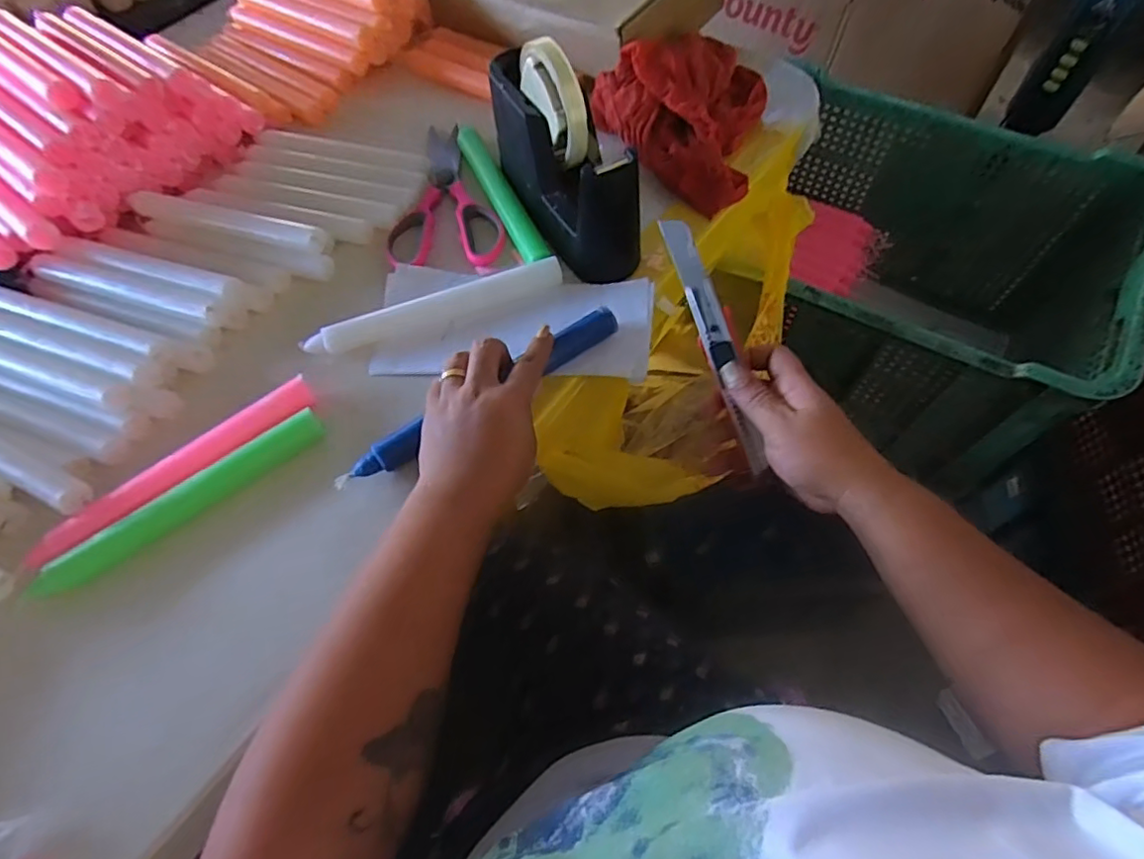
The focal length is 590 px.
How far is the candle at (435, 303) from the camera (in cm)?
48.5
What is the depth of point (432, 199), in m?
0.550
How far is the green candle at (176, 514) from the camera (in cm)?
40.2
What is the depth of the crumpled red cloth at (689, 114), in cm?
55.7
